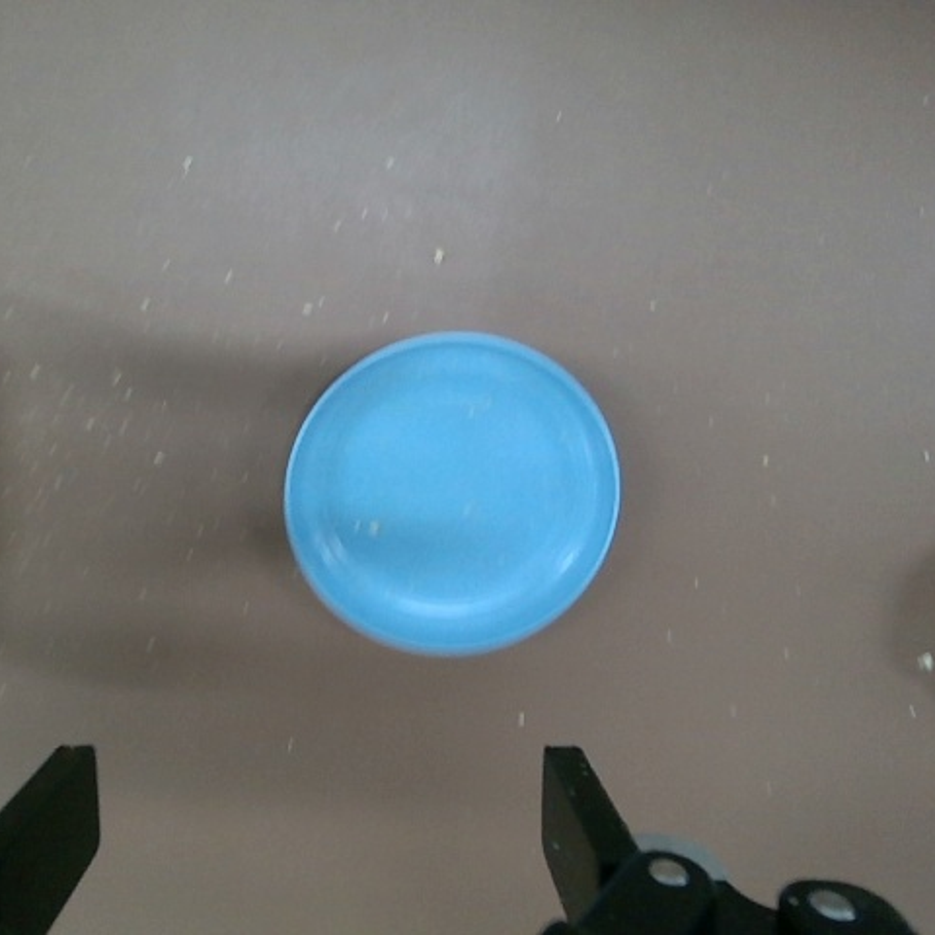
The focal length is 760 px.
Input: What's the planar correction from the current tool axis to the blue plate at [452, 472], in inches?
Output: right by 2.3 inches and up by 1.5 inches
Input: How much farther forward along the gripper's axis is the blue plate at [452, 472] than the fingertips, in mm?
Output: 303 millimetres
